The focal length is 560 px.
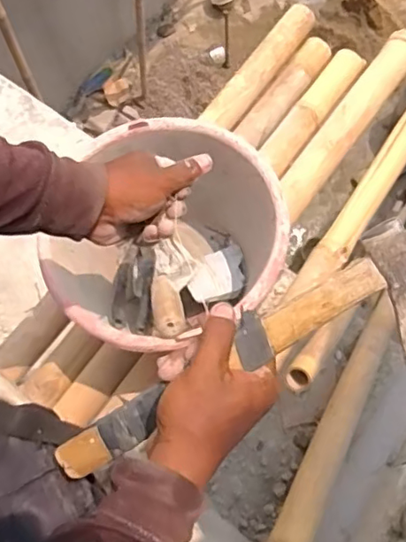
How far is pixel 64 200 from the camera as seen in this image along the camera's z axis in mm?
444

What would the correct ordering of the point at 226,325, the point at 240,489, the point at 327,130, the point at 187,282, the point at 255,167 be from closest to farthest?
the point at 226,325 → the point at 255,167 → the point at 187,282 → the point at 327,130 → the point at 240,489

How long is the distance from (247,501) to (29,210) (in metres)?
1.10

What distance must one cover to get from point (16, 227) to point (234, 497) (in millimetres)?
1080

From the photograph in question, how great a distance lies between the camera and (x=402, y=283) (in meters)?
0.39

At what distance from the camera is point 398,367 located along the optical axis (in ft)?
4.65

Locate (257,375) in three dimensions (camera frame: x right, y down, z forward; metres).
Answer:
(0.040, 0.076, 0.412)

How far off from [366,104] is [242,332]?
631mm

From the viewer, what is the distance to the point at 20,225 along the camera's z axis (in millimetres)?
445

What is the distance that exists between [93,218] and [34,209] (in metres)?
0.05

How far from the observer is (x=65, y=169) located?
17.17 inches

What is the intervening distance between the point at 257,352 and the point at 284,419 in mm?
1010

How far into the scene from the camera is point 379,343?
4.176 ft

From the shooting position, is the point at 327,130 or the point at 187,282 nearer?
the point at 187,282

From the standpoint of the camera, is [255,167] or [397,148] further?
[397,148]

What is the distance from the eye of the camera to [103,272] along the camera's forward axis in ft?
2.61

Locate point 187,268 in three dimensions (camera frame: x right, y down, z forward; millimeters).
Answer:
(-21, -4, 768)

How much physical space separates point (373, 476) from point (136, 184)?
843 mm

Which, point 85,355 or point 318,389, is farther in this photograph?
point 318,389

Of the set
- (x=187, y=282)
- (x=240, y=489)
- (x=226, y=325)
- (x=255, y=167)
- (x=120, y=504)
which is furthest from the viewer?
(x=240, y=489)

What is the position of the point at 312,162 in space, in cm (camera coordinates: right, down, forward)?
(17.3, -17.1, 87.8)

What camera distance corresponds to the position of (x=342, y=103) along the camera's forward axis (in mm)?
912

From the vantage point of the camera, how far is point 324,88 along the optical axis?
3.048 ft
